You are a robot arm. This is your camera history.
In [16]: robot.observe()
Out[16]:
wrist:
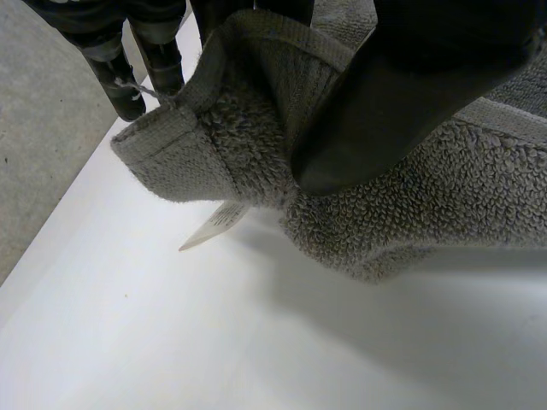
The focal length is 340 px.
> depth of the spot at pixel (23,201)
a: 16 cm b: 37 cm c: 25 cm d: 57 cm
d
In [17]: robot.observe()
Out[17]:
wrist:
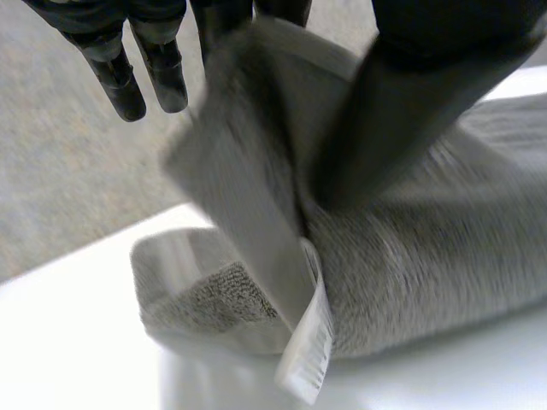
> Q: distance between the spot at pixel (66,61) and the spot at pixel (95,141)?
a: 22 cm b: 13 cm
b
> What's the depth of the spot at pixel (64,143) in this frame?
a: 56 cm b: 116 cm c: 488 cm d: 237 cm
a
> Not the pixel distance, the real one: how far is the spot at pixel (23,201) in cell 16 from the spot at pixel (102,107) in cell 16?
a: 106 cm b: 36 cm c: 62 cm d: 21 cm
d
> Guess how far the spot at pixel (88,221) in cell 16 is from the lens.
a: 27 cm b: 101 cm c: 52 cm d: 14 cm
c
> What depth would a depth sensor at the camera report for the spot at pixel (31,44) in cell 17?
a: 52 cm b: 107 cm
a
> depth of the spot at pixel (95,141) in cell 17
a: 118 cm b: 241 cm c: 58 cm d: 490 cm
c
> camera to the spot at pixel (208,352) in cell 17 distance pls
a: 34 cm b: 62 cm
a
